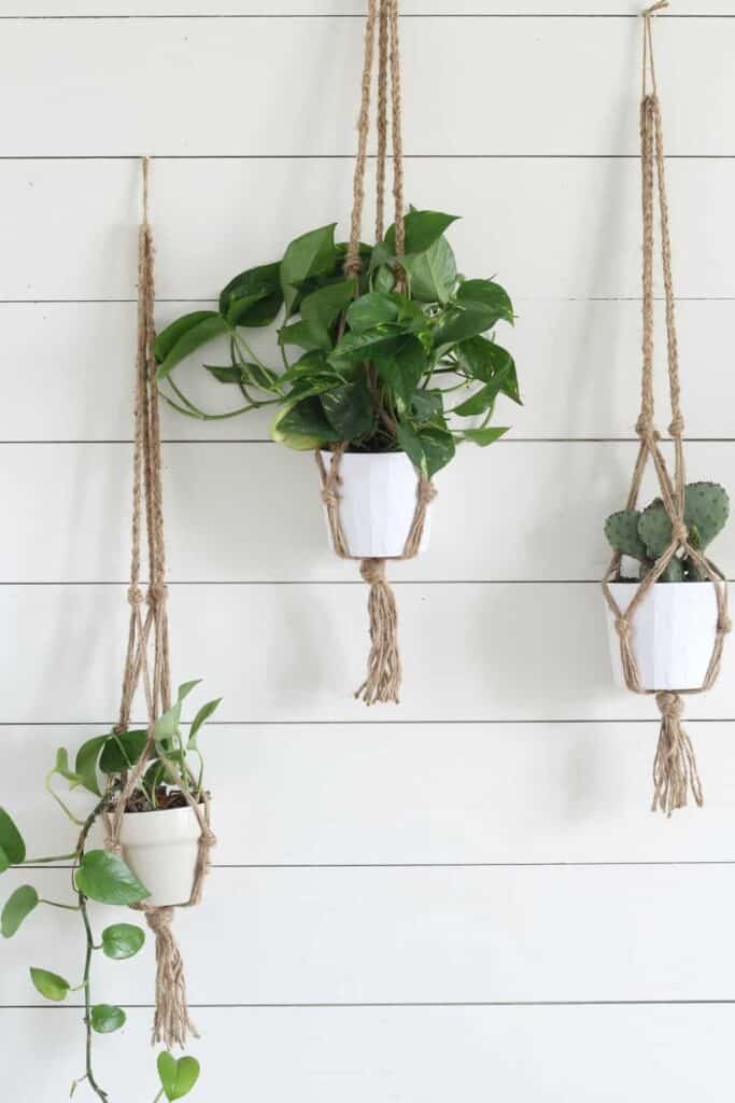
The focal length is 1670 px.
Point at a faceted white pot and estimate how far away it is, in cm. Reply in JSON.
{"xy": [667, 633], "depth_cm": 173.9}
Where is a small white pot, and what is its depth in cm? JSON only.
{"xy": [377, 502], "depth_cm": 173.3}
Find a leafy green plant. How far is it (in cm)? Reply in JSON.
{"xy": [362, 346], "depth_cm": 166.8}
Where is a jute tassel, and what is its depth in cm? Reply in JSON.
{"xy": [169, 983], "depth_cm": 179.9}
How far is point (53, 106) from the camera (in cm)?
186.3
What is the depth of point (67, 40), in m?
1.863
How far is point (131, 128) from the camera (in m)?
1.864
